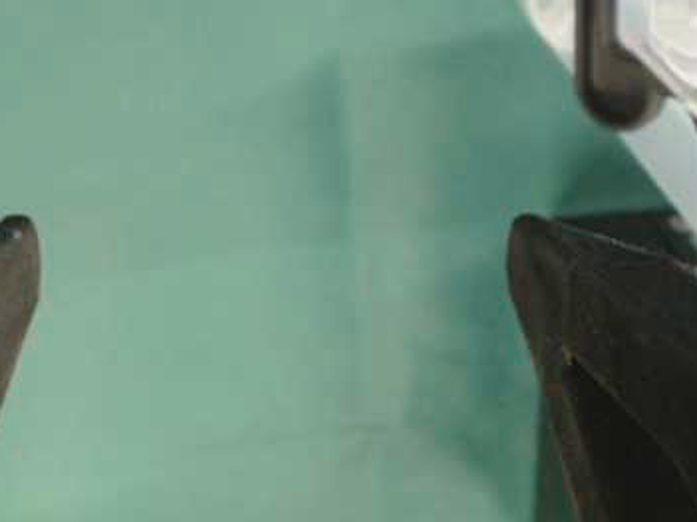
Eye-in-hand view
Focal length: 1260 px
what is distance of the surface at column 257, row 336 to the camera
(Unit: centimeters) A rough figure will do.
43 centimeters.
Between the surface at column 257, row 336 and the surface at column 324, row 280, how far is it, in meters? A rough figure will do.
0.03 meters.
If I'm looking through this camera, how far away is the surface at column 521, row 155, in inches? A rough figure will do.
16 inches.
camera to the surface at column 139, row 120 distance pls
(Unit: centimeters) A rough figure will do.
38 centimeters.
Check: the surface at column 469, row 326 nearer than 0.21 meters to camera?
No.
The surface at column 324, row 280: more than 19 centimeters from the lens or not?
Yes.
